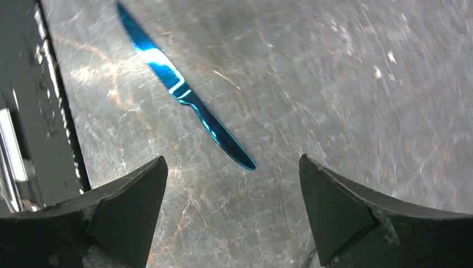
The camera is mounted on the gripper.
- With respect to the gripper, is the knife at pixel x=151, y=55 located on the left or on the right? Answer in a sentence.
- With respect to the fingers, the knife is located on the left.
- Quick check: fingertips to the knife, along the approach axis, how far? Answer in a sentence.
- The fingertips would come level with the knife after a forward move of 13.4 cm.
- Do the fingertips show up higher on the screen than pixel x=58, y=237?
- Yes.
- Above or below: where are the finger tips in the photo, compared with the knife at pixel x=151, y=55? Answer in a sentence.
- In the photo, the finger tips are below the knife at pixel x=151, y=55.
